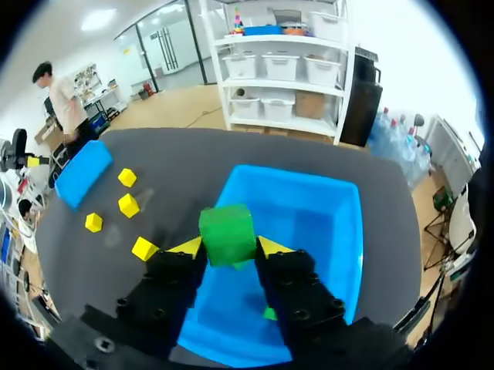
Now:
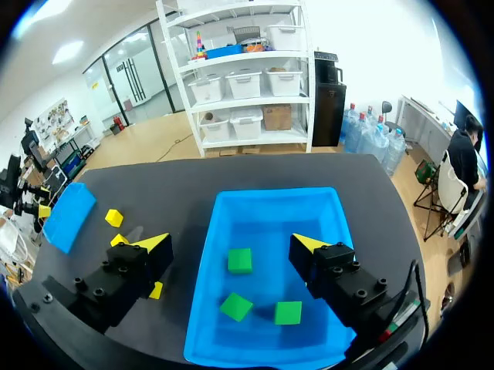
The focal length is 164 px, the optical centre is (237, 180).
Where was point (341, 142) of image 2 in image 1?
[369, 144]
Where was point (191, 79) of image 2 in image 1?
[227, 53]
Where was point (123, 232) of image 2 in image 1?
[133, 192]
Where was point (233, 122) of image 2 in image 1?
[264, 102]
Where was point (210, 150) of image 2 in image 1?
[237, 126]
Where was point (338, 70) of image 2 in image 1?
[376, 70]
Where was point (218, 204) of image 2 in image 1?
[234, 177]
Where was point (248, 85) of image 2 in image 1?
[283, 68]
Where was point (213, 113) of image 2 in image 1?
[245, 90]
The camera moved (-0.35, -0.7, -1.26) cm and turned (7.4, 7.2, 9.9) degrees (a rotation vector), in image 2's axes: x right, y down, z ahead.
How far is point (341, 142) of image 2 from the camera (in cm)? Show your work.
Same point in image 1: (369, 144)
Lens distortion: too large to triangulate
Depth ≈ 144.2 cm
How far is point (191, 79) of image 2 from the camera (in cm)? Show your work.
Same point in image 1: (227, 53)
Lens distortion: too large to triangulate
Depth ≈ 162.9 cm
